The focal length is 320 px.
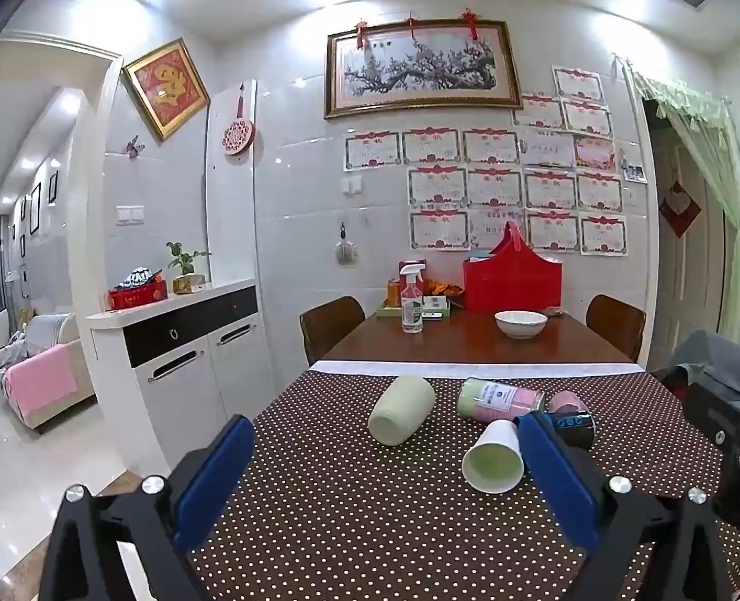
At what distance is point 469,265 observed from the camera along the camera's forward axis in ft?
4.168

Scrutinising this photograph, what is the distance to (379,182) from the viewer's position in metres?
1.490

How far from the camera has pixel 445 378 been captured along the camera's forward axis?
66.5 centimetres

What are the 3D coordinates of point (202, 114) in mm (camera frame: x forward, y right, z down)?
(1570, -1055, -1184)

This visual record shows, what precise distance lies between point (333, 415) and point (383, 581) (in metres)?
0.343

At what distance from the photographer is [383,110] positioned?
140.7 centimetres

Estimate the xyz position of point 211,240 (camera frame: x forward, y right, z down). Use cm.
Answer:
(174.6, -94.9, -37.0)

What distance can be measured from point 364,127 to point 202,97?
3.646 feet

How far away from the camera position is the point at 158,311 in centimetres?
104.4

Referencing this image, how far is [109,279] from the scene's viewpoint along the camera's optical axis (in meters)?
1.078

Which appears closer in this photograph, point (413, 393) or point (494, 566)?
point (494, 566)

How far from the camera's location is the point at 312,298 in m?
1.680

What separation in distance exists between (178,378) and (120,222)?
779 millimetres

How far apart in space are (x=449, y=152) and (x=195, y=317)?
4.490 ft

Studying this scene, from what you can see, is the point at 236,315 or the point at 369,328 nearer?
the point at 369,328

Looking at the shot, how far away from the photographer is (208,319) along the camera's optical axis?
4.384 ft

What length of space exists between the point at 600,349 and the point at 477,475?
663 millimetres

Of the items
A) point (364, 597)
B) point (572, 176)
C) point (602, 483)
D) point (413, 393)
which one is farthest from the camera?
point (572, 176)

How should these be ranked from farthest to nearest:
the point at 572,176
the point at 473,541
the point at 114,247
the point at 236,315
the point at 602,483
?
the point at 236,315, the point at 572,176, the point at 114,247, the point at 473,541, the point at 602,483

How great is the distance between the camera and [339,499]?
33.4 centimetres

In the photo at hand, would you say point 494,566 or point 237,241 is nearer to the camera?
point 494,566

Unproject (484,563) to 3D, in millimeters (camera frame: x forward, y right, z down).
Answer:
(219, 110, 254)

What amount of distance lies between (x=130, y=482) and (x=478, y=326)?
5.828 ft
